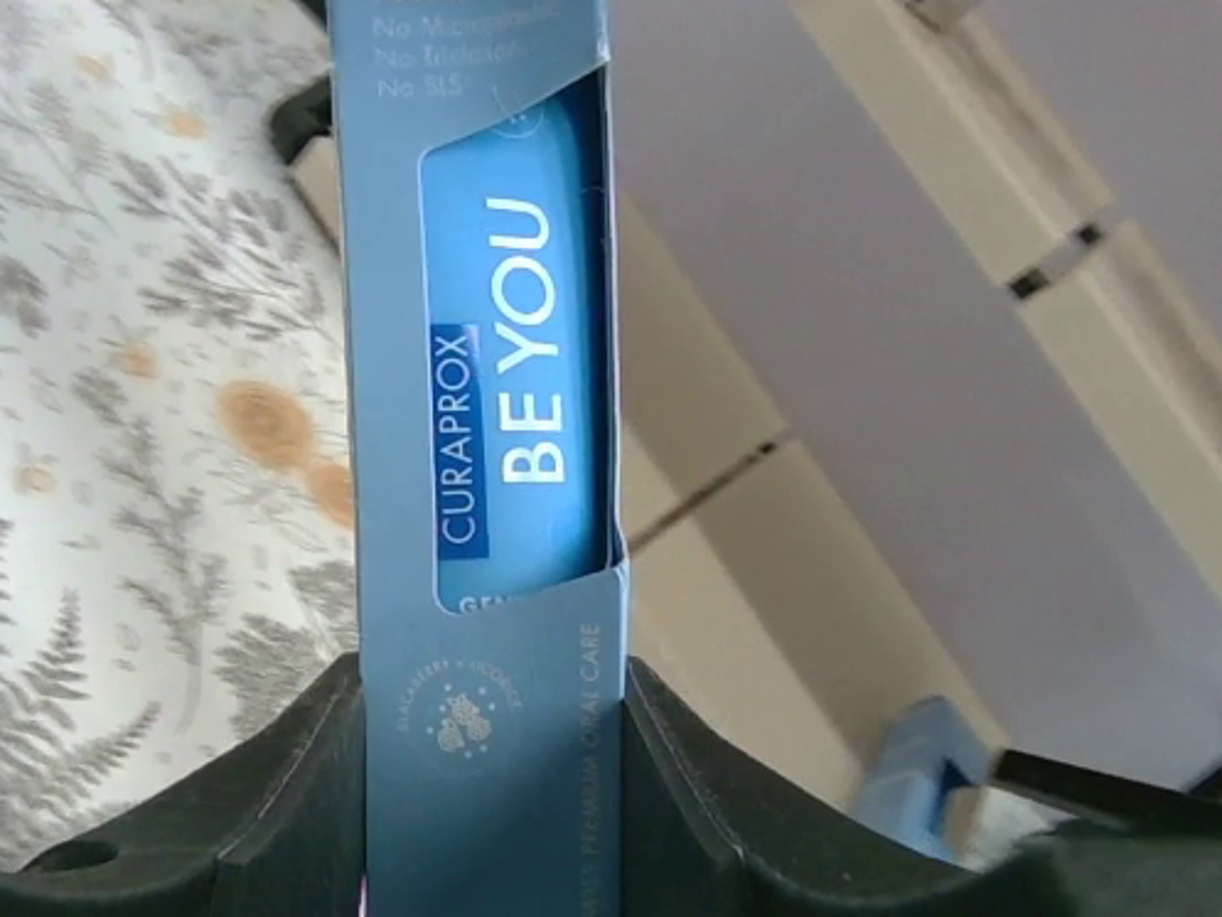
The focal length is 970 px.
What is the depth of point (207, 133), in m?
0.430
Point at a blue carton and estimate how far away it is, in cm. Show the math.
Position in the image: (470, 114)
Edges: (358, 493), (616, 483)
Span in the image = sqrt((616 - 358)**2 + (493 - 483)**2) = 258 px
True span ~ 3.5 cm
Depth = focal length * true span / span in the image = 970 * 3.5 / 258 = 13.2 cm
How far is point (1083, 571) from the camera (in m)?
0.586
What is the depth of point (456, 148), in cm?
12.7
